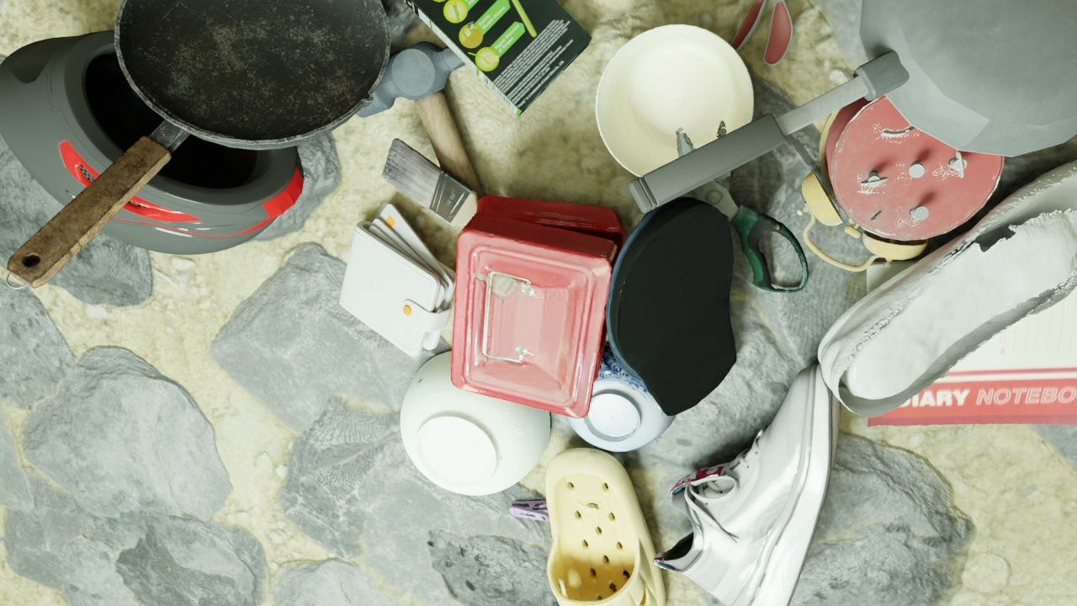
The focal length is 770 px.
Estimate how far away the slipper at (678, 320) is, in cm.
60.8
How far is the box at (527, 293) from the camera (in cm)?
64.3
